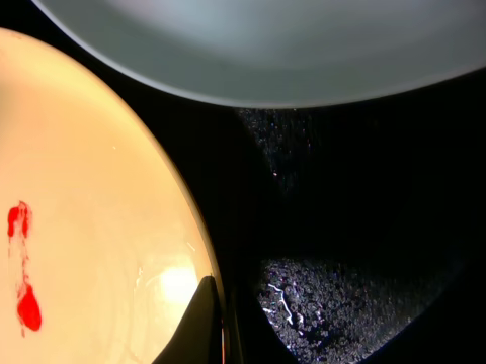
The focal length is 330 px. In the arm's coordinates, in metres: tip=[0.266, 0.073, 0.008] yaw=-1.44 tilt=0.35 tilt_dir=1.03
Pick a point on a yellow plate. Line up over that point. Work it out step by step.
Yellow plate: at (47, 203)
Spot straight below the gripper: (224, 280)
Offset right in the image ~ -0.058 m
Offset up in the image ~ 0.024 m
Image right, in the arm's axes = (cos(yaw), sin(yaw)) = (cos(-1.44), sin(-1.44)) = (0.130, -0.991)
Image up, in the arm's axes = (-sin(yaw), cos(yaw)) = (0.991, 0.130)
Move = offset right * image right + offset up * image up = -0.058 * (0.130, -0.991) + 0.024 * (0.991, 0.130) = (0.016, 0.061) m
Goal = tip + move = (0.266, 0.073) + (0.016, 0.061) = (0.282, 0.134) m
Length of the move = sqrt(0.016**2 + 0.061**2) = 0.063 m
Lined up before the move (within 0.02 m)? 0.063 >= 0.02, so no
